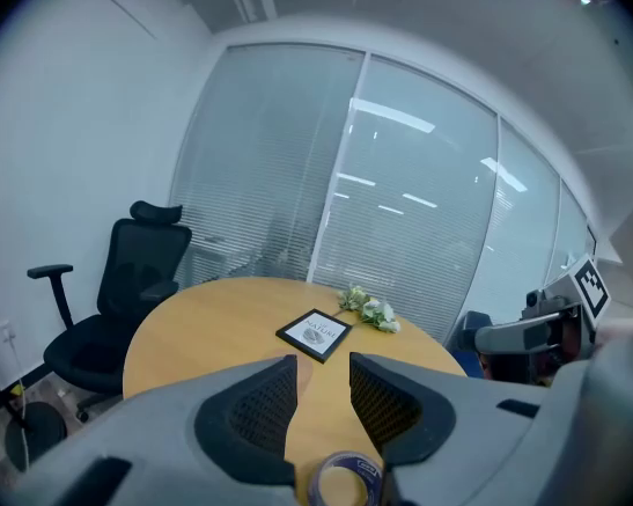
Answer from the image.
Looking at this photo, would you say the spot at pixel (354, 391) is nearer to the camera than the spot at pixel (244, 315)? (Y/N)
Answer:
Y
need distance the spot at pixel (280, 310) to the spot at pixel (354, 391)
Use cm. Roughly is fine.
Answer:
approximately 51 cm
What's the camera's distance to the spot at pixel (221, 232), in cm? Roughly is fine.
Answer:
approximately 99 cm
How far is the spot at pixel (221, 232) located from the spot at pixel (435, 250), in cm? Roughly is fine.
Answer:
approximately 130 cm
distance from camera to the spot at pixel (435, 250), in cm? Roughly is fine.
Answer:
approximately 93 cm
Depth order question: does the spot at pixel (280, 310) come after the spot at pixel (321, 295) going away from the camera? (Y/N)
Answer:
N
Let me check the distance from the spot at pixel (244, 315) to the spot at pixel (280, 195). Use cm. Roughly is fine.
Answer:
approximately 70 cm
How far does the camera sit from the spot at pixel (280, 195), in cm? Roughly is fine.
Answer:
approximately 96 cm
